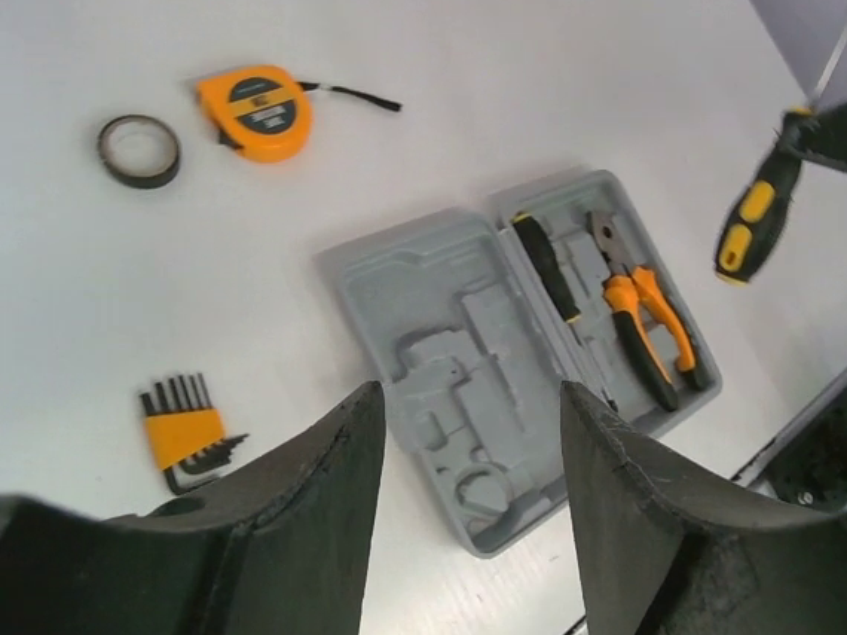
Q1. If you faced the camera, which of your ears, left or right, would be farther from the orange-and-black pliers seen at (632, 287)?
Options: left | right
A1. right

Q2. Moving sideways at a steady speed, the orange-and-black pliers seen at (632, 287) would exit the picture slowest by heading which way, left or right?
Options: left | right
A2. left

